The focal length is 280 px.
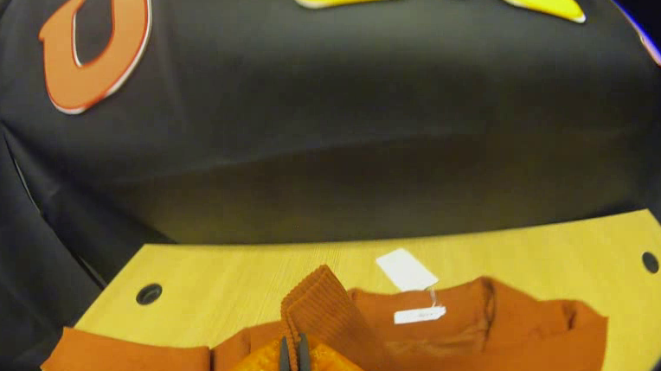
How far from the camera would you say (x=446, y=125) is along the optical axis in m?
0.321

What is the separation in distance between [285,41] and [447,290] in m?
0.380

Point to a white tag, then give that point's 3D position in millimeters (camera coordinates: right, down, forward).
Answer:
(405, 269), at (109, 131, 365)

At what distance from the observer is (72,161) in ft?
1.235

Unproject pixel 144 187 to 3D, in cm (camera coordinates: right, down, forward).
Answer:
(-32.8, -0.6, 41.2)

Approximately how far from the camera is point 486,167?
1.153ft

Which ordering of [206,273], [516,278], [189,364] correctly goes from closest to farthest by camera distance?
[189,364]
[516,278]
[206,273]

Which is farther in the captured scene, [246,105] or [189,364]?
[246,105]

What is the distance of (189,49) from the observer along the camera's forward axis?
28.0 centimetres

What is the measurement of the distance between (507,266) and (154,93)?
1.899 feet

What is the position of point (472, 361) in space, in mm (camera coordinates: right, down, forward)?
(153, 189, 198)

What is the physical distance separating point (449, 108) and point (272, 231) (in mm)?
344

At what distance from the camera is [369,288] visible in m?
0.343

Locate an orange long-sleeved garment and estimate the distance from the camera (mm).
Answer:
(499,356), 192 mm

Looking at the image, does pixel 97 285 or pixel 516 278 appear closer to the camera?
pixel 516 278

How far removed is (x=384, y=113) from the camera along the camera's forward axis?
0.323 meters

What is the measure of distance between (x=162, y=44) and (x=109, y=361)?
0.512 metres

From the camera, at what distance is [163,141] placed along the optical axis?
0.358m

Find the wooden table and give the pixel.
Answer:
[543,245]

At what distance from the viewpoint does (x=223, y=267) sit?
0.423 m
